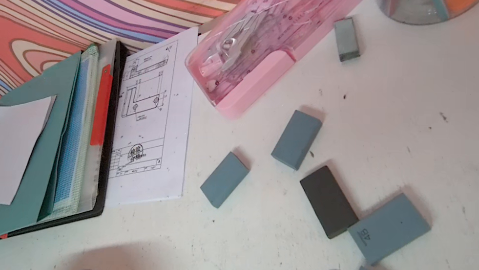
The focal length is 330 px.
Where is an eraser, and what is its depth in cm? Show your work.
Location: (295, 139)
Opposite edges: (283, 163), (310, 115)
Apparent span = sqrt((310 - 283)^2 + (163 - 115)^2) = 55 px
Physical span ≈ 4.6 cm
Distance = focal length * physical span / apparent span = 330 * 4.6 / 55 = 27.6 cm
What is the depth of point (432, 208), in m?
0.22
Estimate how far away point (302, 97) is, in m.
0.31
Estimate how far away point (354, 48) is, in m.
0.30
